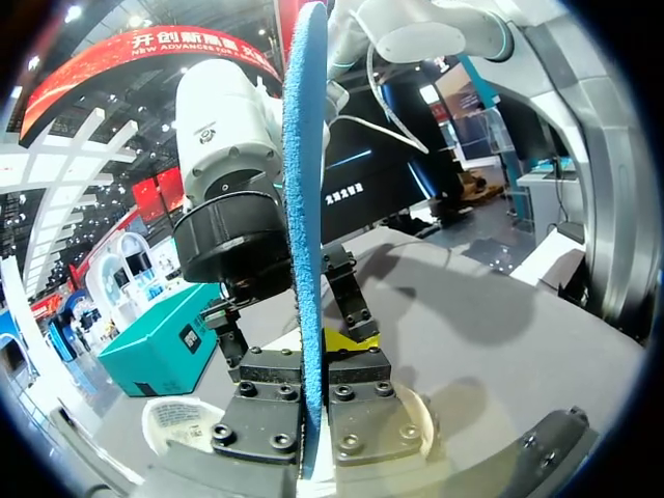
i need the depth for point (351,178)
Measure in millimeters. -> It's 2152 mm away.
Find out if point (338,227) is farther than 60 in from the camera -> yes
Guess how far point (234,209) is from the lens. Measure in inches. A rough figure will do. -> The depth is 4 in.
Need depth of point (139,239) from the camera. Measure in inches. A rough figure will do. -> I'd estimate 163 in.
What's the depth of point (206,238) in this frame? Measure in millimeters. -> The depth is 94 mm.
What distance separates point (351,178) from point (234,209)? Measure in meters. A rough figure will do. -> Straight line: 2.18 m.
